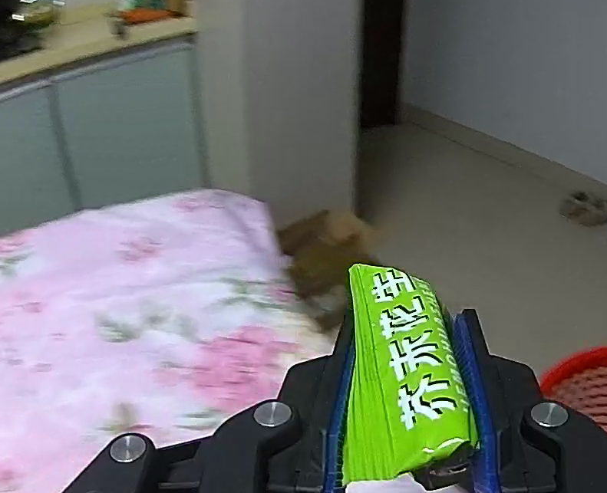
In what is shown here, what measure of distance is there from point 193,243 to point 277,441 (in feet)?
1.277

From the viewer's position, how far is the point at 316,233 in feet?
4.081

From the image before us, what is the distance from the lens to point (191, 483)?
6.9 centimetres

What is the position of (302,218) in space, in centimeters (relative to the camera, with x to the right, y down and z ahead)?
(-0.2, -7.5, 125.8)

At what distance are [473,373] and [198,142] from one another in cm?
126.8

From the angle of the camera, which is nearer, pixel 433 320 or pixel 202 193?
pixel 433 320

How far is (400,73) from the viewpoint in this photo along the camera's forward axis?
93.87 inches

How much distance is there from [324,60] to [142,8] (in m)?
0.601

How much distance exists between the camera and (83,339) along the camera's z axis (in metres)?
0.345

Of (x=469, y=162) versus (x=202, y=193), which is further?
(x=469, y=162)

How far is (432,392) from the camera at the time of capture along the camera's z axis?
81 millimetres

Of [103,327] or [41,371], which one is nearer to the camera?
[41,371]

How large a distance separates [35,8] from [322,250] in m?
1.204

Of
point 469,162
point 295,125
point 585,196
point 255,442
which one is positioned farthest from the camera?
point 469,162

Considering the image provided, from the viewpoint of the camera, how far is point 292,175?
1169 millimetres

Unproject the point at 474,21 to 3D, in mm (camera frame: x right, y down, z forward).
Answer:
(760, -1050, 1910)

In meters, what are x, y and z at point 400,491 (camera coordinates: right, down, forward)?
(0.047, 0.137, 0.234)

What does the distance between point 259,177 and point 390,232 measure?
67.6 cm

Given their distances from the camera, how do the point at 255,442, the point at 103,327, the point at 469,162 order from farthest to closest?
the point at 469,162 → the point at 103,327 → the point at 255,442

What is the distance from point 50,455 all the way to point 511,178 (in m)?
2.036

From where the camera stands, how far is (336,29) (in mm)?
1021

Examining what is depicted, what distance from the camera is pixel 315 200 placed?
1.250 metres

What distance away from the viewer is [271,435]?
2.84 inches
